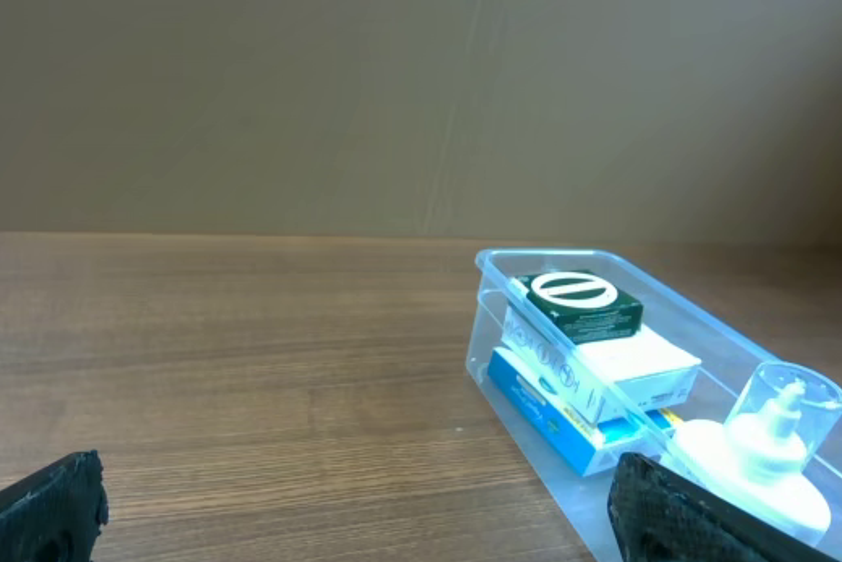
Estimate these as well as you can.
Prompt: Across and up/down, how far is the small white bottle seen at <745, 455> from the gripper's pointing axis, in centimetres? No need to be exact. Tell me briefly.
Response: Shift 16 cm right and 8 cm down.

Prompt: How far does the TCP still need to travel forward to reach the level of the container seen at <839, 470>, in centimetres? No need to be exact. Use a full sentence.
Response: In the gripper's forward direction, the gap from the tips to the container seen at <839, 470> measures 13 cm.

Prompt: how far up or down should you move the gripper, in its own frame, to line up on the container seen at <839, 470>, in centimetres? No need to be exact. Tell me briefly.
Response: Go 13 cm down.

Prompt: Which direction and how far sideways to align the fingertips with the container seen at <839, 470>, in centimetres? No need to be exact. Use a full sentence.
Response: The sideways correction needed to align the end effector with the container seen at <839, 470> is 25 cm right.

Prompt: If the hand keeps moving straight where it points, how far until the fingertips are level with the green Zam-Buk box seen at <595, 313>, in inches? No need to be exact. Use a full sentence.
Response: Measured along the approach axis, the fingertips are short of the green Zam-Buk box seen at <595, 313> by 9 in.

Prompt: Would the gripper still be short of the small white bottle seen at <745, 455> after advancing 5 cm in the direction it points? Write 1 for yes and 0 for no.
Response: 1

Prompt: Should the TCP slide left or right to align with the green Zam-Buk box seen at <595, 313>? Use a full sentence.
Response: In the photo, the green Zam-Buk box seen at <595, 313> is found to the right of the gripper.

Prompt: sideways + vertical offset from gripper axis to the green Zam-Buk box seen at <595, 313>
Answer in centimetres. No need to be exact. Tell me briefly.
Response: The gripper should go 15 cm right and 9 cm down.

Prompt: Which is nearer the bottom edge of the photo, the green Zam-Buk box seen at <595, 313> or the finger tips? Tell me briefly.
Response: The finger tips are closer to the bottom edge than the green Zam-Buk box seen at <595, 313>.

